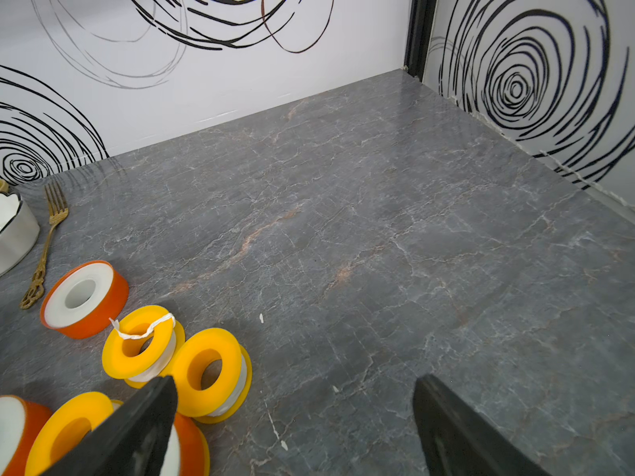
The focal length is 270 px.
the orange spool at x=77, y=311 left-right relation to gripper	left
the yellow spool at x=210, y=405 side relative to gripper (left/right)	left
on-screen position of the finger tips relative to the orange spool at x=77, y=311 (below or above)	below
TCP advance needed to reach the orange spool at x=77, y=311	0.131 metres
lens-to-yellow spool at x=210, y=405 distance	0.180 metres
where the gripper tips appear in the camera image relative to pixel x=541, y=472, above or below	above
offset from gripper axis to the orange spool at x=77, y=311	left 0.206 metres and down 0.083 metres
